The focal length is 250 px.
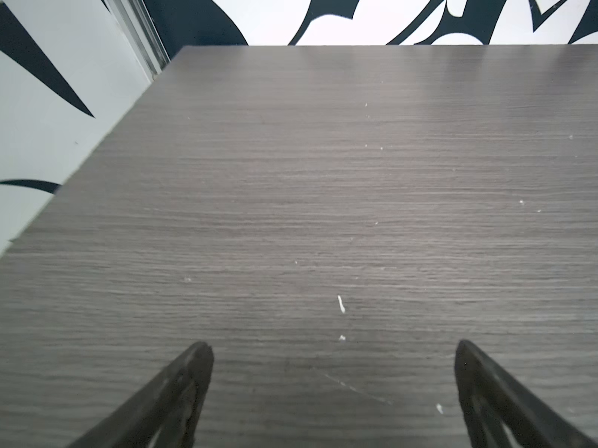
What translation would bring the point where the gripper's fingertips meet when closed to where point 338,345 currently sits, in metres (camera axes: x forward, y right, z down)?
(0.047, 0.012, 0.017)

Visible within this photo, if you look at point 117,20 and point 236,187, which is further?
point 117,20

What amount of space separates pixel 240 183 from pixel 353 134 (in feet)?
0.41

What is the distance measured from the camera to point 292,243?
0.608ft

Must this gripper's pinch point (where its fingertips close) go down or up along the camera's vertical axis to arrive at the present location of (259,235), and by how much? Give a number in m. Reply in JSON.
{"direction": "up", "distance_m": 0.039}

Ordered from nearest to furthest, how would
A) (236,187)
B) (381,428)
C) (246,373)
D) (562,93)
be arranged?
(381,428) → (246,373) → (236,187) → (562,93)

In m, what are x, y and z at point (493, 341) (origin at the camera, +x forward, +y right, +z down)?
(0.131, 0.109, 0.062)

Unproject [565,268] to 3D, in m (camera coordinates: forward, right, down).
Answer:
(0.147, 0.178, 0.028)

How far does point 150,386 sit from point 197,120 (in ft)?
0.91

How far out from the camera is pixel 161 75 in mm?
375

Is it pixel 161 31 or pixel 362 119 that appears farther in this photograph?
pixel 161 31

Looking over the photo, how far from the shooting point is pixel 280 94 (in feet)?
1.04

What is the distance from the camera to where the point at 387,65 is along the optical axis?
340 millimetres

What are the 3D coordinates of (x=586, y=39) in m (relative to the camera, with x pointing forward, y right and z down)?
(0.329, 0.453, -0.273)

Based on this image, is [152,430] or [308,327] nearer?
[152,430]

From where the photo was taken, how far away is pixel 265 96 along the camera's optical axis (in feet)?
1.04

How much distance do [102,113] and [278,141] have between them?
27.0cm

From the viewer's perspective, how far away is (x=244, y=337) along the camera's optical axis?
0.15 metres

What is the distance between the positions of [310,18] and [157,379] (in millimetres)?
450

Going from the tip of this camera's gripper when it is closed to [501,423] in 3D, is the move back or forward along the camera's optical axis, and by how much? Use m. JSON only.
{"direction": "back", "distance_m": 0.028}

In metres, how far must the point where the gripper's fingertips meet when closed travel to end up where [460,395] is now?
0.05

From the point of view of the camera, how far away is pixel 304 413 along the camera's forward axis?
127 mm

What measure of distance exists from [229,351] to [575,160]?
1.050ft

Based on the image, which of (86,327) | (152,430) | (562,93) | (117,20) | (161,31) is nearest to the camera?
(152,430)

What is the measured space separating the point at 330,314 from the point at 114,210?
196 mm

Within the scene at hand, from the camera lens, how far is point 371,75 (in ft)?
1.07

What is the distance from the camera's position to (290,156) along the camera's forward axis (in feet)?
0.80
